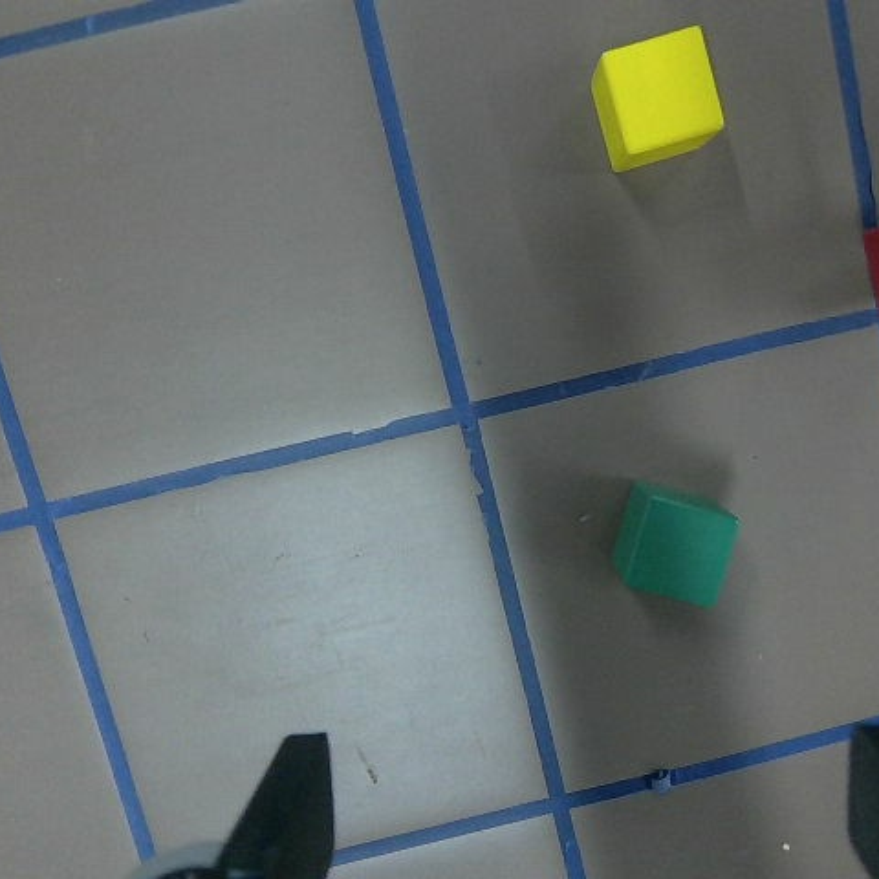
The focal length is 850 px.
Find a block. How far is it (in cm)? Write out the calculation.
Position in the image: (672, 550)
Edges: (619, 530), (728, 561)
Size in the image = sqrt((728 - 619)**2 + (561 - 530)**2) = 113 px
True size ~ 6.0 cm
Depth = focal length * true size / size in the image = 850 * 6.0 / 113 = 45.1 cm
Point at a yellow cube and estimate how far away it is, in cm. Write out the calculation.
Position in the image: (656, 101)
Edges: (597, 115), (714, 83)
Size in the image = sqrt((714 - 597)**2 + (115 - 83)**2) = 121 px
True size ~ 5.9 cm
Depth = focal length * true size / size in the image = 850 * 5.9 / 121 = 41.4 cm
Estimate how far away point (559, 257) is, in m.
0.462
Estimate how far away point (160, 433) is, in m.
0.464
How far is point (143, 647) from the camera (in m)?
0.479
